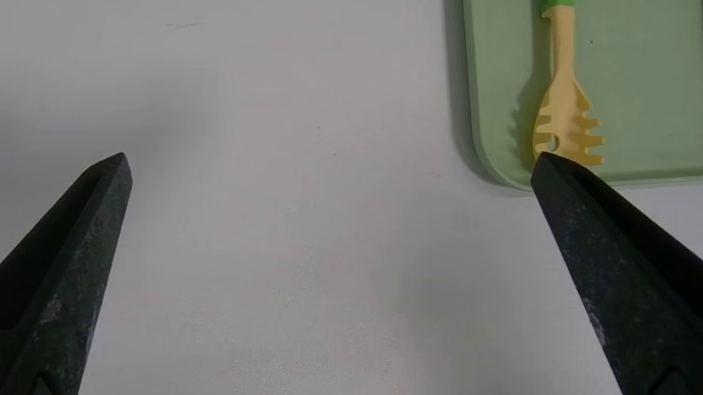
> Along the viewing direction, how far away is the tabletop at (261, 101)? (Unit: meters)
0.255 meters
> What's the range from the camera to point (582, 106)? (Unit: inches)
11.9 inches
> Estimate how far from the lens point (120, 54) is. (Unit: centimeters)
23.2 centimeters
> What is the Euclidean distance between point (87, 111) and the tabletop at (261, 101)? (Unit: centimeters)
8.4 centimeters
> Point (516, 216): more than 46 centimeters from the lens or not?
No
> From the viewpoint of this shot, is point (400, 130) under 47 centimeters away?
Yes
